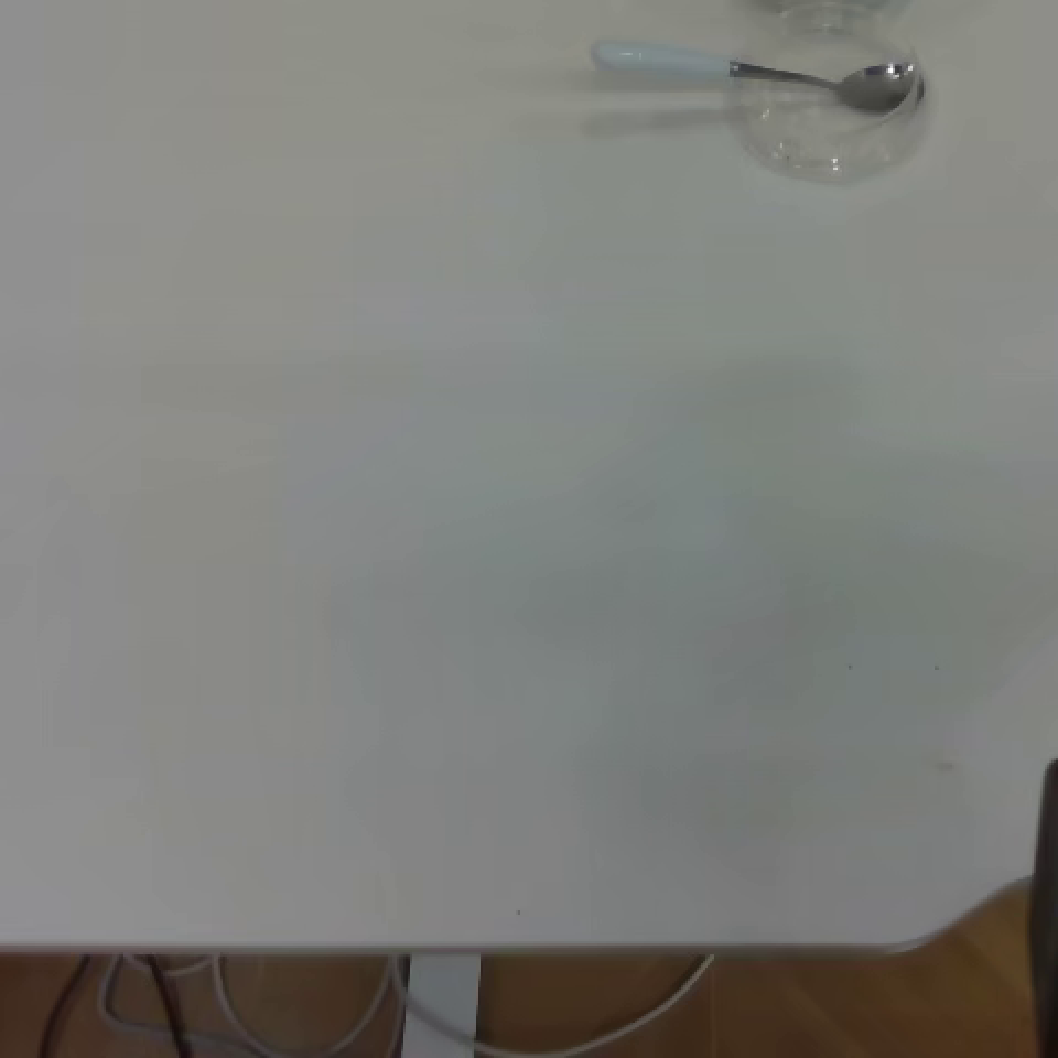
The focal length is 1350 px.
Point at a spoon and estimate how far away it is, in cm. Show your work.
Location: (878, 89)
Endpoints: (599, 65), (909, 88)
Apparent span = sqrt((909 - 599)**2 + (88 - 65)**2) = 311 px
Real span ~ 14.1 cm
Distance from the camera = focal length * real span / apparent span = 1350 * 14.1 / 311 = 61.2 cm
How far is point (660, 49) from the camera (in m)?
0.616
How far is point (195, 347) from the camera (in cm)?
54.8
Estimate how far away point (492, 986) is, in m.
1.362
